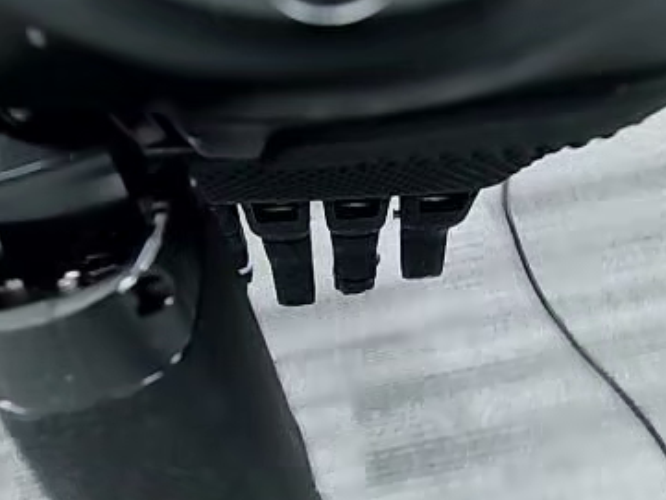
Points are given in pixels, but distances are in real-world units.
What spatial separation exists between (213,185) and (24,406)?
33 mm

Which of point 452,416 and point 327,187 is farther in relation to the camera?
point 452,416

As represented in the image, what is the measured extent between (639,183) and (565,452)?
0.311 m

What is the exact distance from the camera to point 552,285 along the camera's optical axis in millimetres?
614

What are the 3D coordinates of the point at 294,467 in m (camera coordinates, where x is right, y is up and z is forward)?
(-0.006, -0.031, 0.076)

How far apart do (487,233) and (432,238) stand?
1.706 feet

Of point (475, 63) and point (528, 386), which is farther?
point (528, 386)

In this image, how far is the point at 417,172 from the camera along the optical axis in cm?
6.9

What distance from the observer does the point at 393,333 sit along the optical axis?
59.2 centimetres

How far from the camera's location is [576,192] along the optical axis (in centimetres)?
65.0

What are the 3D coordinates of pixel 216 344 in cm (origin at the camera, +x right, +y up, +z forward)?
(-1.4, -1.1, 6.4)

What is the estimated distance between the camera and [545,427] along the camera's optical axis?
563mm

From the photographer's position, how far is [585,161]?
66.2cm

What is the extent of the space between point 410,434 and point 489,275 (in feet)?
0.633

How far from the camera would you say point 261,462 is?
6.9 centimetres

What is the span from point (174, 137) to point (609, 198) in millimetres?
673

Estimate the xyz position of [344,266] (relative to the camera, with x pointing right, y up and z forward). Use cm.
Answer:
(0.3, -0.5, 15.3)

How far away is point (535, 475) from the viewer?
54.6cm

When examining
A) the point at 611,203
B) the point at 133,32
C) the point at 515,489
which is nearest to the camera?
the point at 133,32

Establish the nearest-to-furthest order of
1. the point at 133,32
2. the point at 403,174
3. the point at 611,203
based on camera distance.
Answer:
the point at 133,32, the point at 403,174, the point at 611,203

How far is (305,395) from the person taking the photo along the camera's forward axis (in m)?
0.568

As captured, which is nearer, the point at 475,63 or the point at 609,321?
the point at 475,63
